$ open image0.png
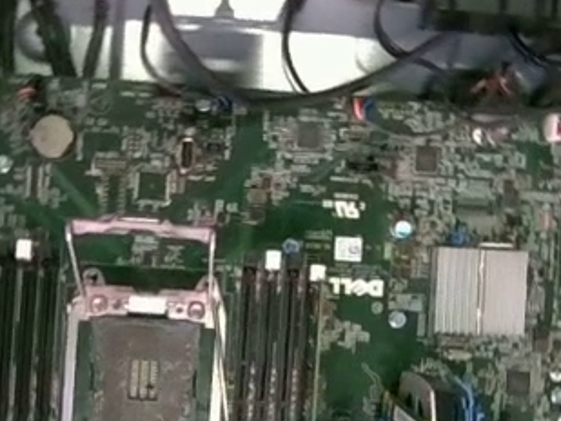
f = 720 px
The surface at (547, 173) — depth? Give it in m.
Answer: 0.364 meters.
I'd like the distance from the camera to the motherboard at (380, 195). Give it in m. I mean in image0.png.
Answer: 0.356 meters.
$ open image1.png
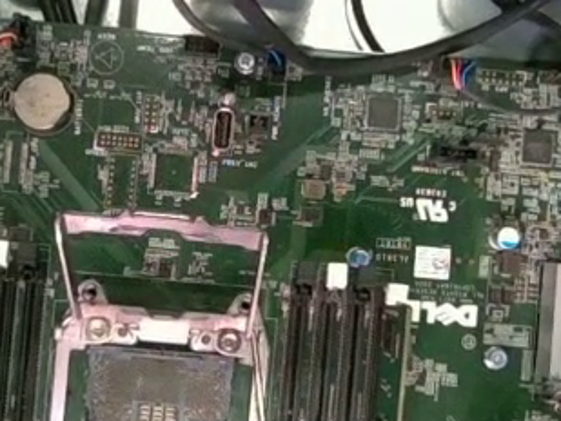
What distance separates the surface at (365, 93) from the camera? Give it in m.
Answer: 0.267 meters.
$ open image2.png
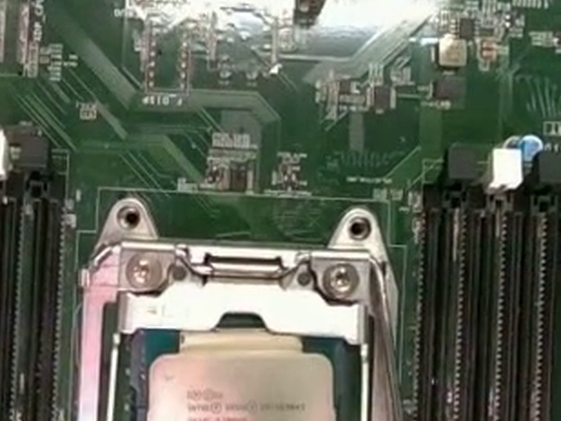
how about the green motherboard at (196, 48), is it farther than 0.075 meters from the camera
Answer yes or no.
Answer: Yes.
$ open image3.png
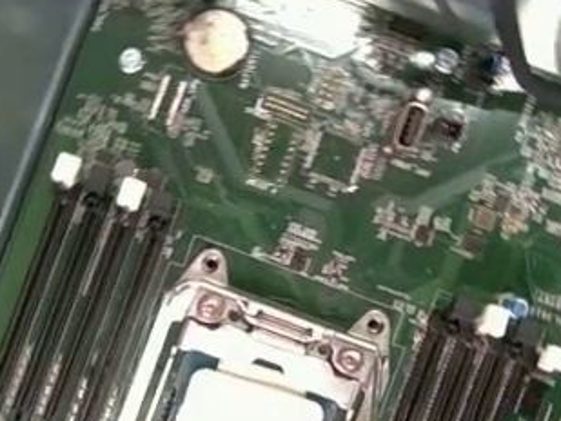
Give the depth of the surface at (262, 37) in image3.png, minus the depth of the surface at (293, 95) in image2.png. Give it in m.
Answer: 0.054 meters.
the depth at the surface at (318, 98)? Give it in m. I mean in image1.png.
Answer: 0.265 meters.
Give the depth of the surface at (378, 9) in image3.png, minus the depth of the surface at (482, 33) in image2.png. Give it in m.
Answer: 0.052 meters.
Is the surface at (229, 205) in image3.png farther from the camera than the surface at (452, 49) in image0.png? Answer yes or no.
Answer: No.
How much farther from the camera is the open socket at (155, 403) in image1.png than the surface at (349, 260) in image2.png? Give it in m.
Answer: 0.076 meters.
